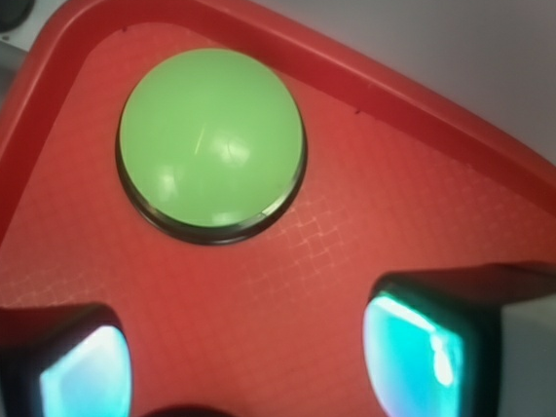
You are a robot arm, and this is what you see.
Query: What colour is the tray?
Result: The tray is red.
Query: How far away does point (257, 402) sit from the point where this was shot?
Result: 151 millimetres
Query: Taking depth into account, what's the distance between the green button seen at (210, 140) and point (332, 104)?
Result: 75 millimetres
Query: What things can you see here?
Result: A domed button, a tray and two gripper fingers.
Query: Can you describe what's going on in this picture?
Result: A round, glossy dome with a dark rim sits near the corner of a textured tray with raised edges. Two dark gripper fingers with shiny, glowing pads reach in from the bottom of the view. Nothing is being held between them.
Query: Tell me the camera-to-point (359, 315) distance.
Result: 162 millimetres
